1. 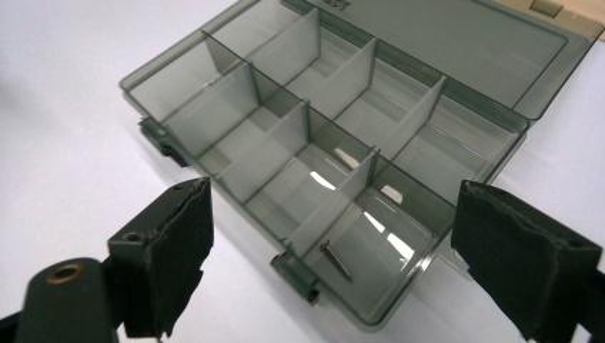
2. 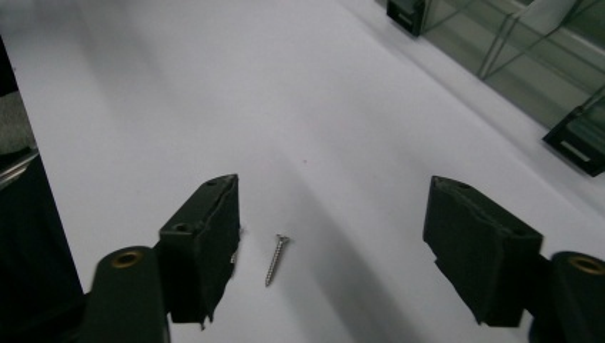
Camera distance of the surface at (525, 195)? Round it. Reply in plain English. Somewhere near 14 cm.
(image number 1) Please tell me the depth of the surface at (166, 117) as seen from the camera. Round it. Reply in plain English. Somewhere near 22 cm.
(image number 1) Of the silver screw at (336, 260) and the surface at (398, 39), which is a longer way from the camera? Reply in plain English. The surface at (398, 39) is the more distant one.
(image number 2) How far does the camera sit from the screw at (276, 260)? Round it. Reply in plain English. That's 15 cm.
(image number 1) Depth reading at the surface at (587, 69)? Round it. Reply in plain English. Depth: 21 cm.
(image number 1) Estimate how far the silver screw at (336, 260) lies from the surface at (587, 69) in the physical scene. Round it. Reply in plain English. About 21 cm apart.
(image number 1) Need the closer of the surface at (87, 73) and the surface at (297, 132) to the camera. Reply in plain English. The surface at (297, 132).
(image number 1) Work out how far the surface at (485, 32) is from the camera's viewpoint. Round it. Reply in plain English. The camera is 23 cm from the surface at (485, 32).
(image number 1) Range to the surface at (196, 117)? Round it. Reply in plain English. Roughly 18 cm.
